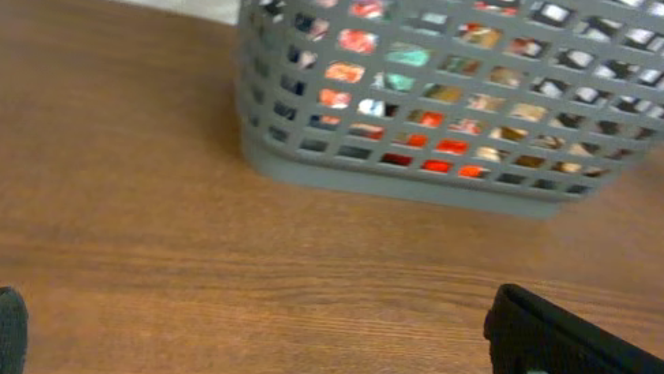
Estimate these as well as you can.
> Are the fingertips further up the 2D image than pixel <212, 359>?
Yes
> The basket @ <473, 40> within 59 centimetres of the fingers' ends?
Yes
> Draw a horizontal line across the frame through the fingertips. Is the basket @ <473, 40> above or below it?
Above
